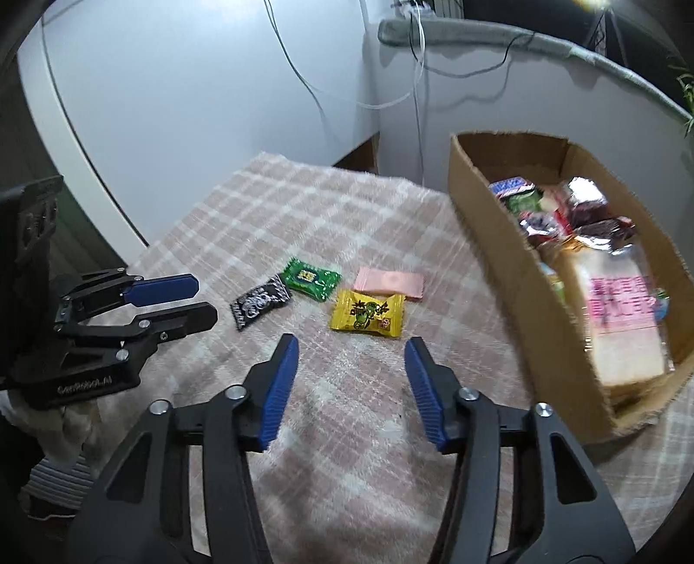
Which object lies further away from the lens, the spot at (279, 359) or the spot at (323, 323)?
spot at (323, 323)
Relative to the camera, is the spot at (492, 365) nearer than the spot at (454, 430)? Reply YES or NO.
NO
Which is closer: the spot at (172, 359), the spot at (225, 269)?
spot at (172, 359)
Roughly how far is the spot at (492, 365) from the spot at (454, 430) in the actual scene? Answer in millimetres.
98
depth of the spot at (564, 204)
Answer in millimetres.
182
